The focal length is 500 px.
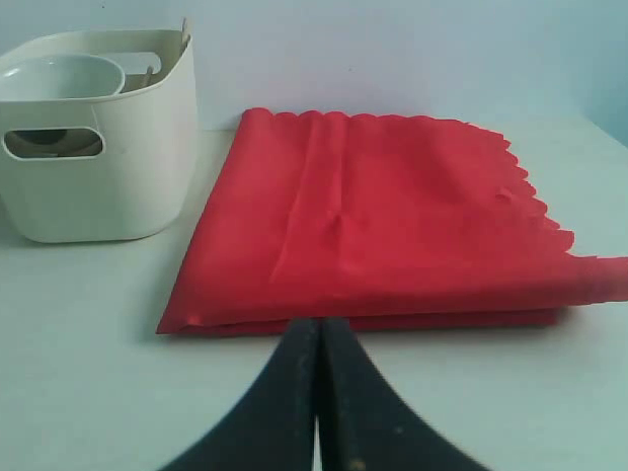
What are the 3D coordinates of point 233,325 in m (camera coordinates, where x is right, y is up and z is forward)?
(-0.059, -0.066, 0.372)

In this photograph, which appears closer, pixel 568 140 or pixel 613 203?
pixel 613 203

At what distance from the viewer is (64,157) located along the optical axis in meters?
0.411

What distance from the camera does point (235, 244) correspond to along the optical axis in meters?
0.425

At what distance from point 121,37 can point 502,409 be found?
1.819 ft

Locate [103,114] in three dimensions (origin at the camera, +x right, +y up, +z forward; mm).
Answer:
(-165, 95, 392)

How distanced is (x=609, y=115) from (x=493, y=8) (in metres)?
0.243

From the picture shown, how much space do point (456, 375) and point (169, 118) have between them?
0.322m

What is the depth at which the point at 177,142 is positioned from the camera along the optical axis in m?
0.489

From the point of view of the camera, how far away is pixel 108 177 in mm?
428

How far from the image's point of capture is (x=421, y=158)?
58.2 centimetres

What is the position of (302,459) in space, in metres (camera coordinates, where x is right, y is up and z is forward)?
(-0.001, -0.028, 0.065)

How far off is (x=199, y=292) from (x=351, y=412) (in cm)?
30.7

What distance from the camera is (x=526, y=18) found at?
2.031 ft

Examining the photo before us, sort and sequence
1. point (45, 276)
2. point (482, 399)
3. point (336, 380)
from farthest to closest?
point (45, 276) > point (482, 399) > point (336, 380)

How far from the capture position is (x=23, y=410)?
0.320 metres

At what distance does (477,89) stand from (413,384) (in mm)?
476

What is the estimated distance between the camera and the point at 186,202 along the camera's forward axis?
532 millimetres

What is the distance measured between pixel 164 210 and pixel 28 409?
20.9 centimetres

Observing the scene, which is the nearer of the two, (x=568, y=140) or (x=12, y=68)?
(x=12, y=68)

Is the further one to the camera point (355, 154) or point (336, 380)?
point (355, 154)

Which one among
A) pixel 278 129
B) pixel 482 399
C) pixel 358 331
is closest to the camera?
pixel 482 399

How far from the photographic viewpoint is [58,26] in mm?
614
